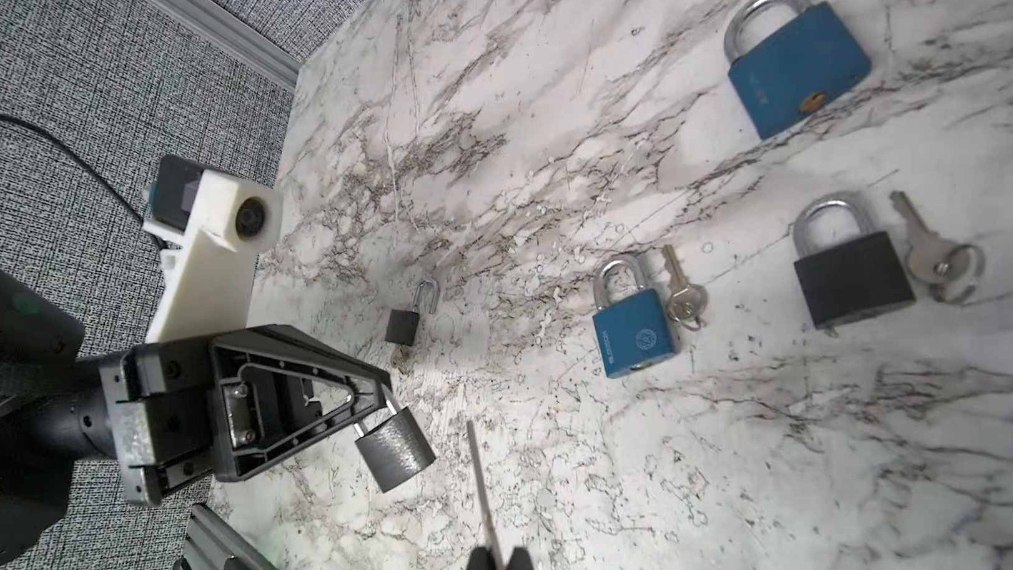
Query: What would a ruler say the dark padlock near 855,284 is, lengthwise?
Result: That's around 0.053 meters.
Query: What's the camera depth reading for the black padlock near 405,319?
Result: Estimated at 0.363 meters.
